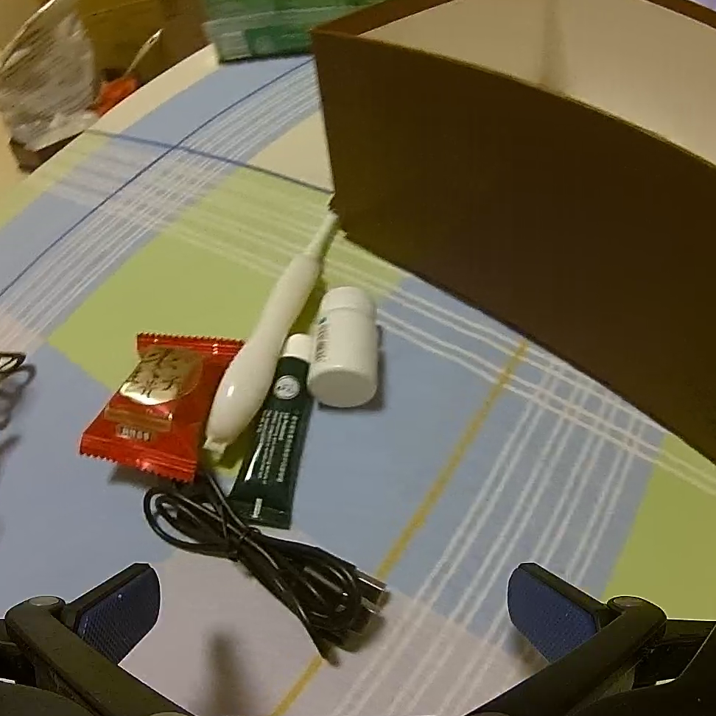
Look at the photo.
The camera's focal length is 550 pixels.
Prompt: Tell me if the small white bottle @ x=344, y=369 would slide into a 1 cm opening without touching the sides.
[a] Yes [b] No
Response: b

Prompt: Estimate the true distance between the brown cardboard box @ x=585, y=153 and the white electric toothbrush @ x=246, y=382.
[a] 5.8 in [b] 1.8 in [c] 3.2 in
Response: a

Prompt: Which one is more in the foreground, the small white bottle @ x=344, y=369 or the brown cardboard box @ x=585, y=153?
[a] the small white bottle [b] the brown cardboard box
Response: b

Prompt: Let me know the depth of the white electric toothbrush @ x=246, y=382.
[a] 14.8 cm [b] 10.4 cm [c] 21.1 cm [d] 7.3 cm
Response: c

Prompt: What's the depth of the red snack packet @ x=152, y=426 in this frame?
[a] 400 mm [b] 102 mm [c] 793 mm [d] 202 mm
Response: d

